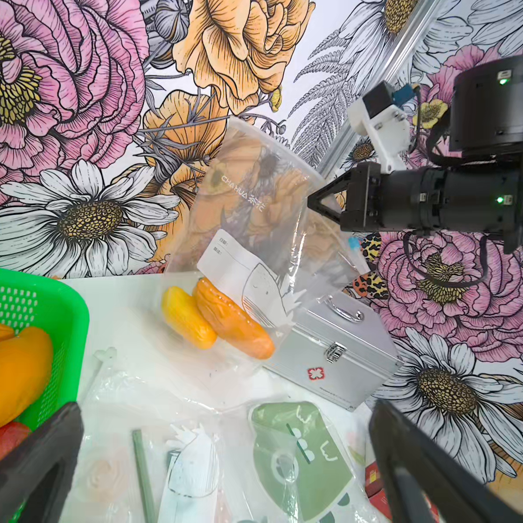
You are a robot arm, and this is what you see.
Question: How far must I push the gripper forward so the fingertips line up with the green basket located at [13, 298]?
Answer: 26.1 cm

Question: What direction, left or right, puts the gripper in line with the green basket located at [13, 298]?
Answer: left

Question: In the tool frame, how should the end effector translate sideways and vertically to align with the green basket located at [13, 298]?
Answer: 28.7 cm to the left, then 13.9 cm down

